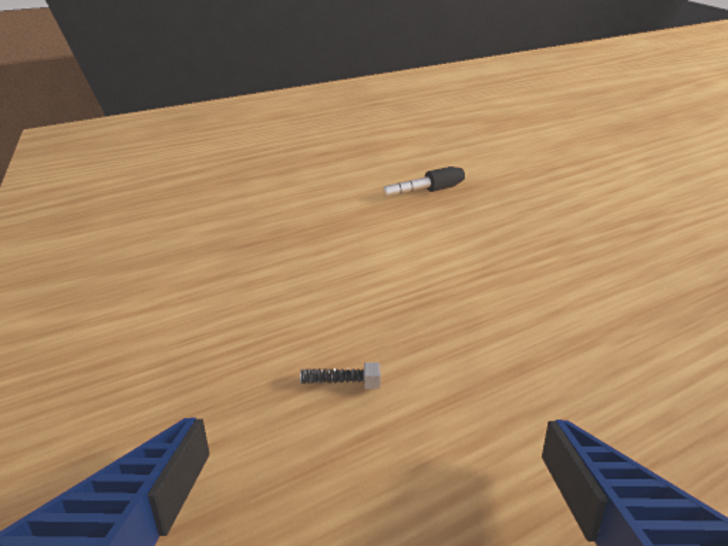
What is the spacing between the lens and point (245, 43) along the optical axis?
1.871 ft

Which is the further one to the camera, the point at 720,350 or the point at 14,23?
the point at 14,23

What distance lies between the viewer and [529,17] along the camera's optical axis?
735 millimetres

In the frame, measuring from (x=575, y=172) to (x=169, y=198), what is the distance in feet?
0.847

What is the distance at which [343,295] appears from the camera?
0.559 feet

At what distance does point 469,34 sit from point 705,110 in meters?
0.523

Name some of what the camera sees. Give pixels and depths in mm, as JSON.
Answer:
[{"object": "bolt", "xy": [344, 376], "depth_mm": 136}, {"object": "plug", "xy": [430, 182], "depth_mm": 219}]

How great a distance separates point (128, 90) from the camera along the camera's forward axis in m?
0.552

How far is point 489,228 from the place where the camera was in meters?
0.203

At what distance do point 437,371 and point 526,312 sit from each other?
0.174ft

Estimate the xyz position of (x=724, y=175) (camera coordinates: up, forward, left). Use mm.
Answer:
(64, 240, -237)

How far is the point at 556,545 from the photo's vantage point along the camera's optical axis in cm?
10.7

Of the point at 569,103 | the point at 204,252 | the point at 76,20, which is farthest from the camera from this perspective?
the point at 76,20

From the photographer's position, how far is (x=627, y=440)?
5.02 inches

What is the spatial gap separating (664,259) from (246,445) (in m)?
0.215

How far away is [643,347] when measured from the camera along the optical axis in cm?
15.2

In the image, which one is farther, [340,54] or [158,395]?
[340,54]

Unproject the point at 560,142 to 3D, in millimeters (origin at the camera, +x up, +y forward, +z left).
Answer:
(96, 268, -145)
